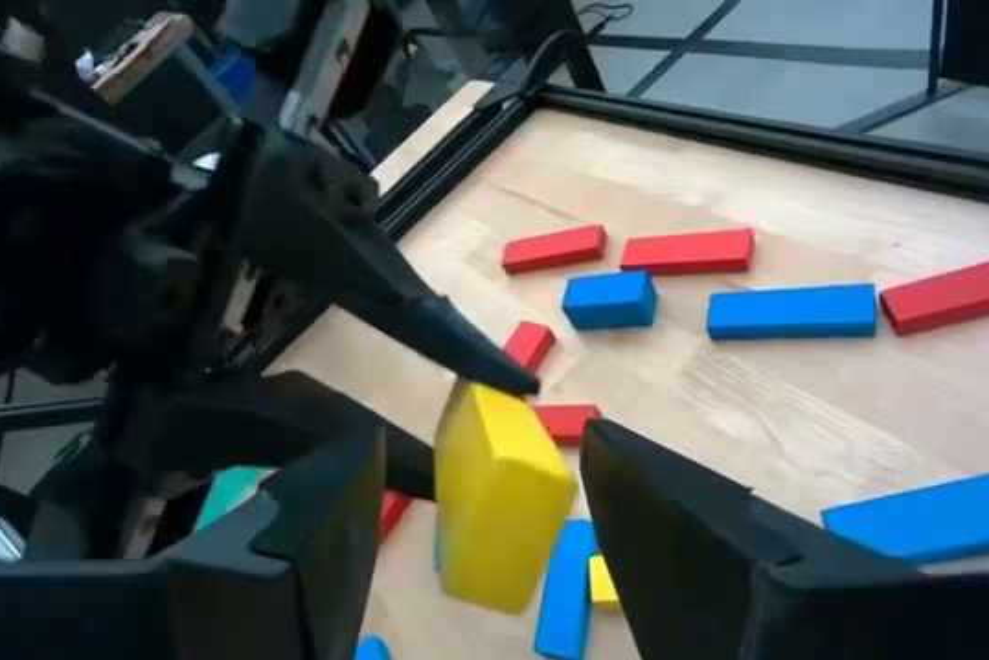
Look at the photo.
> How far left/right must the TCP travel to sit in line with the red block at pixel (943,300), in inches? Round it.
Best guess: 10 in right.
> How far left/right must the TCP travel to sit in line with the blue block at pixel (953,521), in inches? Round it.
Best guess: 9 in right.
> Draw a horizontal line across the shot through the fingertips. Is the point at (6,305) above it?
Yes.
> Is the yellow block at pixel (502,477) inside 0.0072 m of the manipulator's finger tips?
no
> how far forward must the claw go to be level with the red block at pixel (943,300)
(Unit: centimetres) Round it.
Close to 21 cm.
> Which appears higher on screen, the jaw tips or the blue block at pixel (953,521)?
In the picture, the jaw tips appear higher than the blue block at pixel (953,521).
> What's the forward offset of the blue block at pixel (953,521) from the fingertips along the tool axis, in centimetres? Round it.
12 cm ahead.
